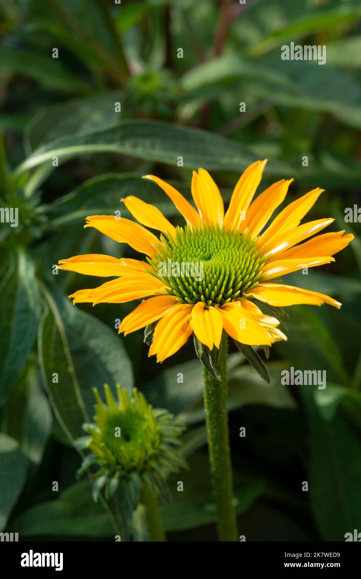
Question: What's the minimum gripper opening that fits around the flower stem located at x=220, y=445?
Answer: 0.6 centimetres.

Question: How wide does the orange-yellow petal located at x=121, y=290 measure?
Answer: 0.6 centimetres.

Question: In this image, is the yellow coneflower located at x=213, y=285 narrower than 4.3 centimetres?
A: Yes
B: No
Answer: B

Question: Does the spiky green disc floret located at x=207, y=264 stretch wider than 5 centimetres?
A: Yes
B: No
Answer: B

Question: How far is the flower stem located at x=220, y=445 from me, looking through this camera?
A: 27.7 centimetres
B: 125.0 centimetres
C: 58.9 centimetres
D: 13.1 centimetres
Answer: A

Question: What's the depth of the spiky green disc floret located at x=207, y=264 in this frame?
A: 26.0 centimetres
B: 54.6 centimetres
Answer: A

